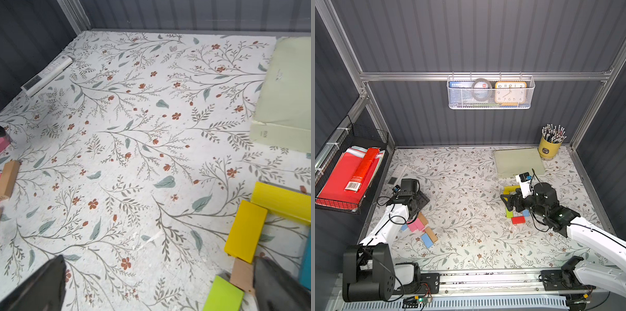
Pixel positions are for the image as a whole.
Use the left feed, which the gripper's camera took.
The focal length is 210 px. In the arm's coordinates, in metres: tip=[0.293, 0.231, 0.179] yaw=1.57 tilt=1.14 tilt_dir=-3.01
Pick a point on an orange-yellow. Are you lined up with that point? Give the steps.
Orange-yellow: at (247, 230)
Where the gripper would land, going straight down: (204, 301)
Error right in the picture ≈ 0.058 m
Error up in the picture ≈ 0.061 m
Picture right, in the arm's axes = (cos(yaw), sin(yaw)) = (cos(1.57), sin(1.57)) = (0.001, 1.000)
Picture up, in the arm's axes = (-sin(yaw), cos(yaw)) = (-1.000, 0.001)
Move = error right × picture right + error up × picture up = 0.058 × (0.001, 1.000) + 0.061 × (-1.000, 0.001) = (-0.061, 0.058) m
New position = tip + move = (0.293, 0.231) + (-0.061, 0.058) = (0.232, 0.289) m
Length of the move = √((-0.061)² + 0.058²) = 0.084 m
Lined up (within 0.02 m)? 0.084 ≥ 0.02, so no
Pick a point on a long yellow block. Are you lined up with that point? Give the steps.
Long yellow block: at (297, 207)
Where the gripper would land, going straight down: (204, 301)
Error right in the picture ≈ 0.116 m
Error up in the picture ≈ 0.081 m
Picture right, in the arm's axes = (cos(yaw), sin(yaw)) = (cos(1.57), sin(1.57)) = (0.001, 1.000)
Picture up, in the arm's axes = (-sin(yaw), cos(yaw)) = (-1.000, 0.001)
Move = error right × picture right + error up × picture up = 0.116 × (0.001, 1.000) + 0.081 × (-1.000, 0.001) = (-0.081, 0.116) m
New position = tip + move = (0.293, 0.231) + (-0.081, 0.116) = (0.212, 0.347) m
Length of the move = √((-0.081)² + 0.116²) = 0.141 m
Lined up (within 0.02 m)? 0.141 ≥ 0.02, so no
